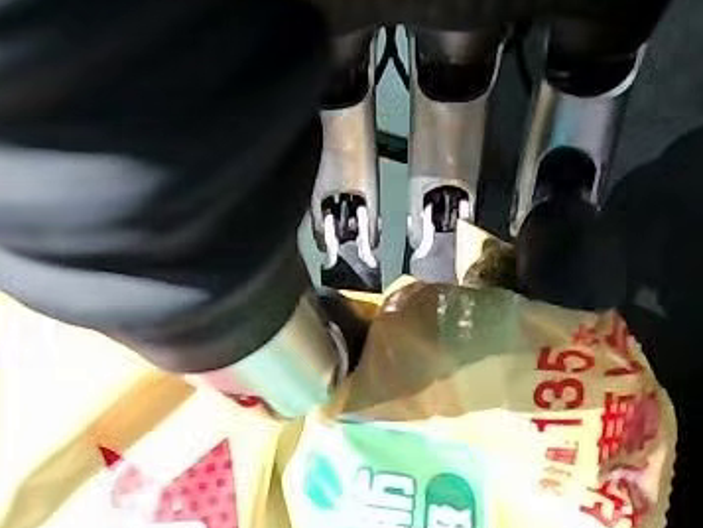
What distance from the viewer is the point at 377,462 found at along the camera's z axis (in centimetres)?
10.2

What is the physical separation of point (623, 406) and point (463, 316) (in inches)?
1.24

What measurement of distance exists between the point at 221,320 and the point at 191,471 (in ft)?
0.151

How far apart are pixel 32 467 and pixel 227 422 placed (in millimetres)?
37

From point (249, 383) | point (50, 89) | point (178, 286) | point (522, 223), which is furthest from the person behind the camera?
point (522, 223)

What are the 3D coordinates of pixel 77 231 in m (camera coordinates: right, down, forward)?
(-0.025, -0.003, 0.058)

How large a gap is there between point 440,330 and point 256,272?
0.166ft

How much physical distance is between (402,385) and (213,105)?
67mm

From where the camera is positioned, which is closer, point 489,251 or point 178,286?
point 178,286

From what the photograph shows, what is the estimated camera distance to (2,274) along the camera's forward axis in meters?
0.065

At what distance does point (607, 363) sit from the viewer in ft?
0.354

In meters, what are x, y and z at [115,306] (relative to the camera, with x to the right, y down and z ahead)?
(-0.026, 0.005, 0.067)

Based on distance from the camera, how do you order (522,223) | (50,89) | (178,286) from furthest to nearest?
(522,223), (178,286), (50,89)

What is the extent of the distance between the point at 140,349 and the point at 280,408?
1.35 inches

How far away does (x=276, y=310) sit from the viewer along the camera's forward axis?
0.085 meters

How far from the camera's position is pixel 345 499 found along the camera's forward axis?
4.02 inches

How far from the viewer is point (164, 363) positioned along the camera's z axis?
84mm

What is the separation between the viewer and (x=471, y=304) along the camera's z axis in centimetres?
11.6

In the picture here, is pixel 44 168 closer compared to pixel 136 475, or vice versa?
pixel 44 168

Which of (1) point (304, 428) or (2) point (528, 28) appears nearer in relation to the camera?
(1) point (304, 428)

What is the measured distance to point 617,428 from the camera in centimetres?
10.4

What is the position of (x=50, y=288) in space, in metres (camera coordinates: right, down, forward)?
(-0.032, 0.003, 0.066)

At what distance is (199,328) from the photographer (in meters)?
0.076
